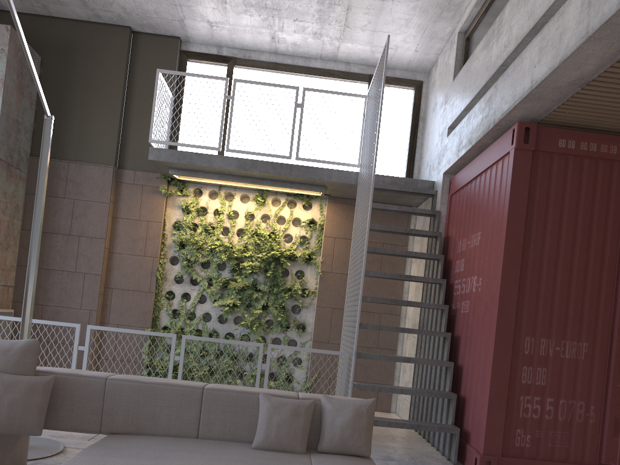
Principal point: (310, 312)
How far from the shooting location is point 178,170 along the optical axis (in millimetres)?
6965

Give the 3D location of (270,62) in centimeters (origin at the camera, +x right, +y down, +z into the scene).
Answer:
(-58, -367, 778)

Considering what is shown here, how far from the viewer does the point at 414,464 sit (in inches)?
189

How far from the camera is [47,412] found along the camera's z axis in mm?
3371

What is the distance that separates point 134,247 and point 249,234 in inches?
63.9

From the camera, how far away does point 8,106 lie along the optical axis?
22.0 ft

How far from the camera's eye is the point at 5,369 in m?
3.20

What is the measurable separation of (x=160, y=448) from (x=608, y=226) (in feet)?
13.5

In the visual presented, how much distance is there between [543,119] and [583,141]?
0.39 metres

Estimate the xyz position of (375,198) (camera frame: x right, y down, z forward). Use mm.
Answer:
(917, -1594, 7412)

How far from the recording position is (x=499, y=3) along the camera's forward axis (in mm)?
5400

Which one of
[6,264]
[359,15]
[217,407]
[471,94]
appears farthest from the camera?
[6,264]

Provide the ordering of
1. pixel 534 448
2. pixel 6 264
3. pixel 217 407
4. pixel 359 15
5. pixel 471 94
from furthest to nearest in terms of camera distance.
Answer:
pixel 6 264 > pixel 359 15 > pixel 471 94 > pixel 534 448 > pixel 217 407

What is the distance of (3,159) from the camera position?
22.1 ft

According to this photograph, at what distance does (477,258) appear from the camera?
17.3ft

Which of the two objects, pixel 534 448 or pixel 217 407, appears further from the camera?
pixel 534 448

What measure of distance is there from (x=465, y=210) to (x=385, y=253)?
100cm

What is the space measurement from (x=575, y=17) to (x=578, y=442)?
3323mm

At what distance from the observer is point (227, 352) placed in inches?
302

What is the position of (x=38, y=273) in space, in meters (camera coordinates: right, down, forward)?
(-3.75, -0.53, 7.34)

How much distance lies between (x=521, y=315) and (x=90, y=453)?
356 cm

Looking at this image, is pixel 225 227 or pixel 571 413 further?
pixel 225 227
